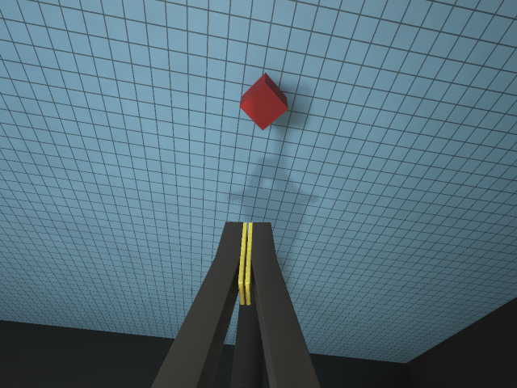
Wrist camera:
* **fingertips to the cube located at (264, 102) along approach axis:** 6.4 in
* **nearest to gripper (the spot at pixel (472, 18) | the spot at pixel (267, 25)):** The spot at pixel (267, 25)
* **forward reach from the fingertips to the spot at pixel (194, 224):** 7.8 in
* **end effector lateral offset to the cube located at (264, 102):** Right: 0.3 in
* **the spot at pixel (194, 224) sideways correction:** Left: 4.2 in
